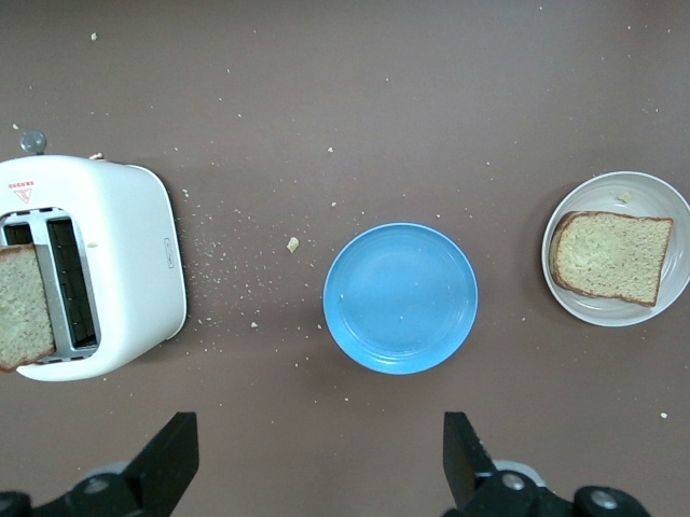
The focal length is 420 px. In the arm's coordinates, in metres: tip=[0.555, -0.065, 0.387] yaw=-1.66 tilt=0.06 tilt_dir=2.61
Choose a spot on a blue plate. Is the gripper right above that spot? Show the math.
Blue plate: pixel (401, 295)
Where the gripper would land: (348, 268)
Offset right in the image: about 0.069 m
Offset up in the image: about -0.038 m
Image right, in the arm's axes = (cos(yaw), sin(yaw)) = (cos(-1.66), sin(-1.66)) = (-0.089, -0.996)
Image up, in the arm's axes = (-sin(yaw), cos(yaw)) = (0.996, -0.089)
Move = offset right * image right + offset up * image up = 0.069 * (-0.089, -0.996) + (-0.038) * (0.996, -0.089) = (-0.044, -0.065) m
Goal = tip + move = (0.555, -0.065) + (-0.044, -0.065) = (0.511, -0.130) m
Distance to move = sqrt((-0.044)^2 + (-0.065)^2) = 0.078 m
Lined up (within 0.02 m)? 0.078 >= 0.02, so no
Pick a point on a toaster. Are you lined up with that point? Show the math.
Toaster: pixel (97, 220)
Where the gripper would land: (348, 268)
Offset right in the image: about -0.232 m
Offset up in the image: about 0.075 m
Image right, in the arm's axes = (cos(yaw), sin(yaw)) = (cos(-1.66), sin(-1.66)) = (-0.089, -0.996)
Image up, in the arm's axes = (-sin(yaw), cos(yaw)) = (0.996, -0.089)
Move = offset right * image right + offset up * image up = -0.232 * (-0.089, -0.996) + 0.075 * (0.996, -0.089) = (0.095, 0.224) m
Goal = tip + move = (0.555, -0.065) + (0.095, 0.224) = (0.650, 0.159) m
Distance to move = sqrt(0.095^2 + 0.224^2) = 0.243 m
Lined up (within 0.02 m)? 0.243 >= 0.02, so no
